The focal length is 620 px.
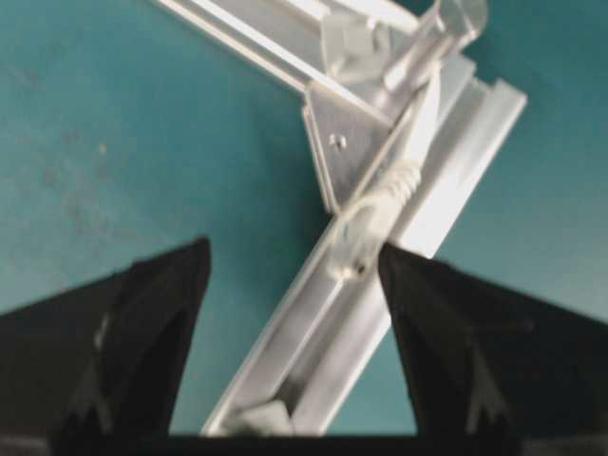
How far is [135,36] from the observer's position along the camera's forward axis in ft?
0.692

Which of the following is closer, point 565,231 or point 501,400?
point 501,400

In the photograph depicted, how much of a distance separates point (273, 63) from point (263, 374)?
98 millimetres

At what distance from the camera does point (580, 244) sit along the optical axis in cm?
21.7

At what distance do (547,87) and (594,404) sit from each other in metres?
0.166

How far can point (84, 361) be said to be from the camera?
0.085 m

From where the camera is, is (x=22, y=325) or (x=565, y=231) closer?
(x=22, y=325)

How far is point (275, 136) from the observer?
0.694ft

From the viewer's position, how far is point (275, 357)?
0.621ft

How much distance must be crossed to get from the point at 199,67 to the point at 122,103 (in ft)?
0.095

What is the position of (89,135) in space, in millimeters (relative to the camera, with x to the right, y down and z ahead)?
(-71, -34, 209)

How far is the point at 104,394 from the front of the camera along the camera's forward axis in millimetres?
93

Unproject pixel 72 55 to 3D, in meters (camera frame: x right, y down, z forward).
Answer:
(-0.077, -0.062, 0.210)

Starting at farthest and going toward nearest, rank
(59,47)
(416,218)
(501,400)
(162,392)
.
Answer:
1. (59,47)
2. (416,218)
3. (162,392)
4. (501,400)

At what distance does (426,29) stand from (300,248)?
8.9 centimetres

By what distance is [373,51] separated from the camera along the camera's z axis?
0.584ft

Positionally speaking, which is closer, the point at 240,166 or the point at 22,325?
the point at 22,325

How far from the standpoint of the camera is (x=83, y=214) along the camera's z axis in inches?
8.20

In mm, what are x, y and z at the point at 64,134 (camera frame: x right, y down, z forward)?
(-80, -35, 209)

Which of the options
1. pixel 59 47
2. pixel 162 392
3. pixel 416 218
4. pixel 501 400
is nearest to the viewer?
pixel 501 400

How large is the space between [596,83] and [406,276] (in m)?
0.137

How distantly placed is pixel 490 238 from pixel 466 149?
0.151ft

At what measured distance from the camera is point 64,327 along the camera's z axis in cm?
9.4
